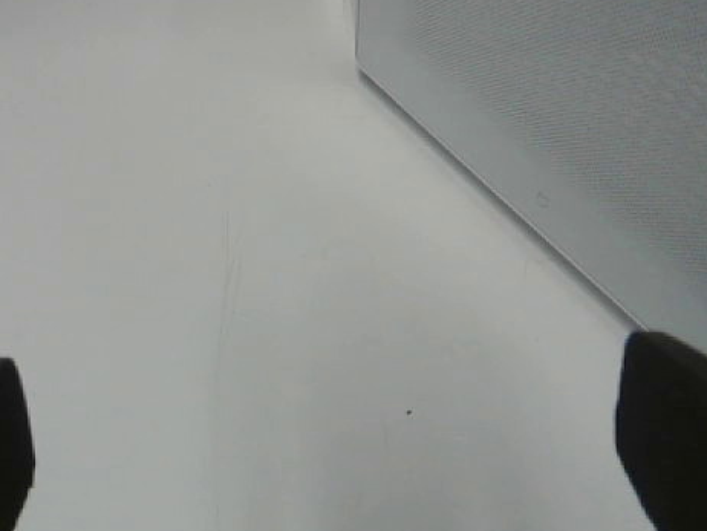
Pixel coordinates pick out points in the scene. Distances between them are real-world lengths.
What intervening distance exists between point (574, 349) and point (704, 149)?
0.429ft

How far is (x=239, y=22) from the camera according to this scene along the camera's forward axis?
55.7 centimetres

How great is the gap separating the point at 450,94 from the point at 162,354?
22.2cm

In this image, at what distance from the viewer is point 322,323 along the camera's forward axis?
40.8 centimetres

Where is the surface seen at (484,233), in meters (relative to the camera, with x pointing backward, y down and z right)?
(-0.446, -0.019, 0.077)

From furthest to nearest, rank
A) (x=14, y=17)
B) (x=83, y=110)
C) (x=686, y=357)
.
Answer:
1. (x=14, y=17)
2. (x=83, y=110)
3. (x=686, y=357)

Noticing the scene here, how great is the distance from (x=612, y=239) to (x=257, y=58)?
281 mm

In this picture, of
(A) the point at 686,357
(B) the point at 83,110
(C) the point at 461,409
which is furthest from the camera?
(B) the point at 83,110

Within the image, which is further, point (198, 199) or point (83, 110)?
point (83, 110)

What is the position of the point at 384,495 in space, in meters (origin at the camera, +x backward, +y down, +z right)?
(-0.356, 0.105, 0.014)

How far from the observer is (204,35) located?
0.547 m

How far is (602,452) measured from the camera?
371 millimetres

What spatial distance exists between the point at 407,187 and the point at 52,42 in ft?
0.947

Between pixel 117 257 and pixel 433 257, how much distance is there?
7.15 inches

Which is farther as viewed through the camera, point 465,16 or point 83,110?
point 83,110

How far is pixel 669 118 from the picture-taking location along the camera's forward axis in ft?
1.049

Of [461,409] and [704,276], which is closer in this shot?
[704,276]

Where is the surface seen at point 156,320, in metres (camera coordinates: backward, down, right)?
(-0.407, 0.030, -0.106)

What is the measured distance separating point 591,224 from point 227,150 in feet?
0.744

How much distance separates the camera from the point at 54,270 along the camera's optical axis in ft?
1.391

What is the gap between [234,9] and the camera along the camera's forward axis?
56.6 centimetres

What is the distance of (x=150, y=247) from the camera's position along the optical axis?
43.5 cm

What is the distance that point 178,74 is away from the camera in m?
0.522
